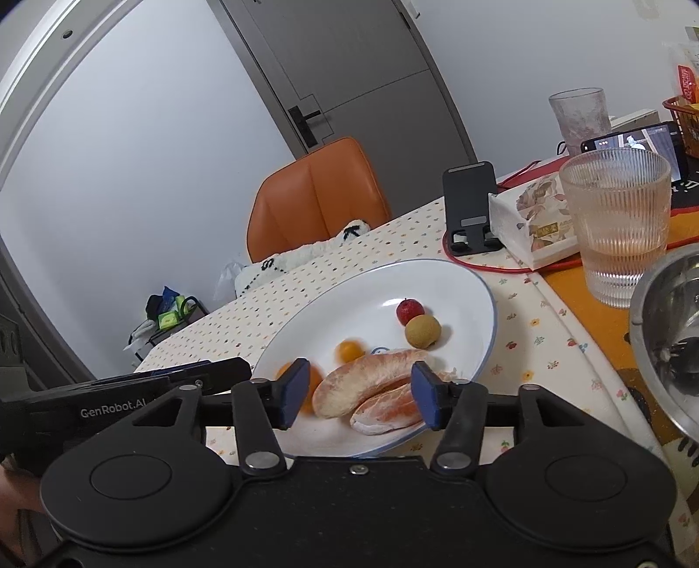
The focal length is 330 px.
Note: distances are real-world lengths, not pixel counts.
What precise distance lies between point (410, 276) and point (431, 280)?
24 millimetres

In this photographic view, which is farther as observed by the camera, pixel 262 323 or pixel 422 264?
pixel 262 323

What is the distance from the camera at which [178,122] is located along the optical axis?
1.431 meters

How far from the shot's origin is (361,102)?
1463 millimetres

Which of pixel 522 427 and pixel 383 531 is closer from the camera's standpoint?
pixel 383 531

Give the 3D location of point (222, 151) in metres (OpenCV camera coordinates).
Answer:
(-0.740, -0.741, 1.540)

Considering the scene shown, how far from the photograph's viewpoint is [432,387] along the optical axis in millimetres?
99

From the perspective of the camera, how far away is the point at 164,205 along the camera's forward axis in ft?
5.377

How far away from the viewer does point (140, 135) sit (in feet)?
4.671

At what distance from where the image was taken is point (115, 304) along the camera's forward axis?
6.258 ft

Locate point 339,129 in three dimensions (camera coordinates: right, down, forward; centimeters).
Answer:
(-10.3, -81.4, 152.4)

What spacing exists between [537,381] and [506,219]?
15.4cm

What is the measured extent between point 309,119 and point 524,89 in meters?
1.062

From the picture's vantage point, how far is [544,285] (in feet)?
0.778

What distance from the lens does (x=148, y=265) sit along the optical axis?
5.902 feet

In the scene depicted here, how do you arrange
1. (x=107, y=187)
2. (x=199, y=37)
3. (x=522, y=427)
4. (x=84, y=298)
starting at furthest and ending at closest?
(x=84, y=298) > (x=107, y=187) > (x=199, y=37) > (x=522, y=427)

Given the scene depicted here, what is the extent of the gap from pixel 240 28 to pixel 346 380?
1.831m

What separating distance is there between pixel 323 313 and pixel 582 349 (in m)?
0.233

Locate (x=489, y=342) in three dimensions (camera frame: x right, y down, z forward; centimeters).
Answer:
(7.5, 3.1, 17.6)

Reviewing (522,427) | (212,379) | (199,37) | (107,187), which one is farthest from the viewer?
(107,187)

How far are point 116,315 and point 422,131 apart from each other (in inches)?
94.85

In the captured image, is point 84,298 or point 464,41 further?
point 84,298

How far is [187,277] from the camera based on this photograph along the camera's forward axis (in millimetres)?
1856
